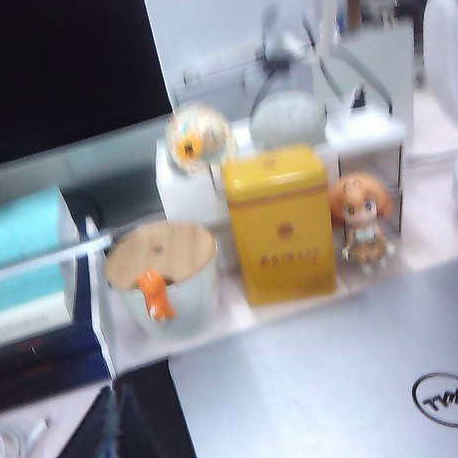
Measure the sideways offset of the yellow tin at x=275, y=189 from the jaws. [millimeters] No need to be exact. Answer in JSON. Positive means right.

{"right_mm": 98}

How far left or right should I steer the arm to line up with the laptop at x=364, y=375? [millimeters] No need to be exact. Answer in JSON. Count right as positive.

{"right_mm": 152}

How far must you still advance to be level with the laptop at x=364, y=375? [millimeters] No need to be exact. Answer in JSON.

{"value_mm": 164}

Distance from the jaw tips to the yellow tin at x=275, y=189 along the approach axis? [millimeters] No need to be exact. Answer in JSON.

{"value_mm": 277}

